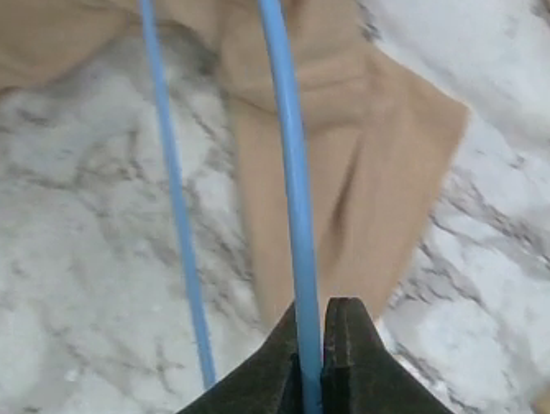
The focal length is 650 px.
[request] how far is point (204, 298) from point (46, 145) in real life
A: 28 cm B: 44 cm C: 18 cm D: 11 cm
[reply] D
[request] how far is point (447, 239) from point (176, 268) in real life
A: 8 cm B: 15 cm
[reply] B
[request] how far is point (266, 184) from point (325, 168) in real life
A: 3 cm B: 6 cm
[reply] A
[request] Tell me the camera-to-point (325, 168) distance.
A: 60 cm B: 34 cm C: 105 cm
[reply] B
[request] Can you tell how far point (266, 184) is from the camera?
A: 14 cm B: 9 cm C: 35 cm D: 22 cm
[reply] C
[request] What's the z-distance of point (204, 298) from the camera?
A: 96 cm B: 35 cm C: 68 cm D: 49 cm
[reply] B
